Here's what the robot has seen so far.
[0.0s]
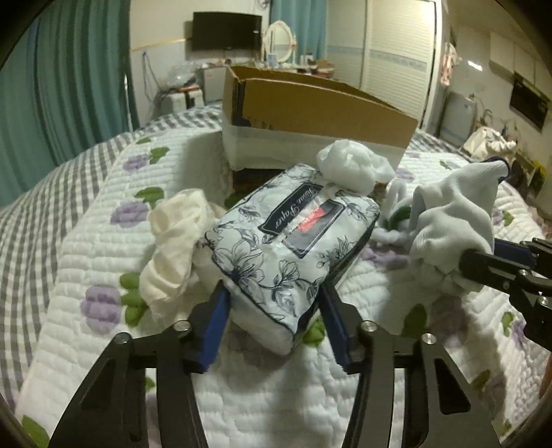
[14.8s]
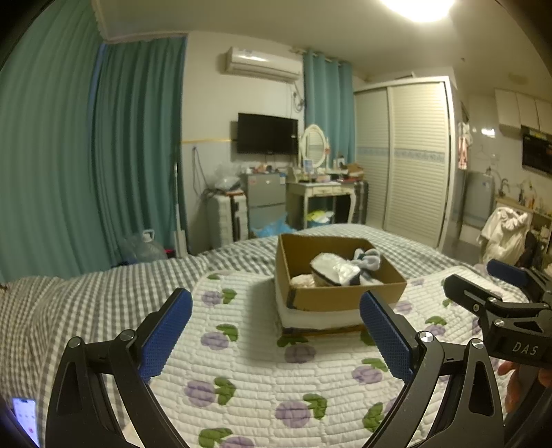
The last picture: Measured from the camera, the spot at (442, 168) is 163.6 cm away.
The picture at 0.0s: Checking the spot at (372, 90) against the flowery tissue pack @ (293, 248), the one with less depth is the flowery tissue pack @ (293, 248).
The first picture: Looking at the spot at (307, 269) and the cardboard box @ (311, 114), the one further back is the cardboard box @ (311, 114).
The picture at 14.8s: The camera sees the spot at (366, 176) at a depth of 262.4 cm.
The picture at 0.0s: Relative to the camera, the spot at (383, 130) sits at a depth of 18.5 cm.
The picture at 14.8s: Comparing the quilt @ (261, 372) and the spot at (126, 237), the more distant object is the spot at (126, 237).
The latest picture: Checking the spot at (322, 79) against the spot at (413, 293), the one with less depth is the spot at (413, 293).
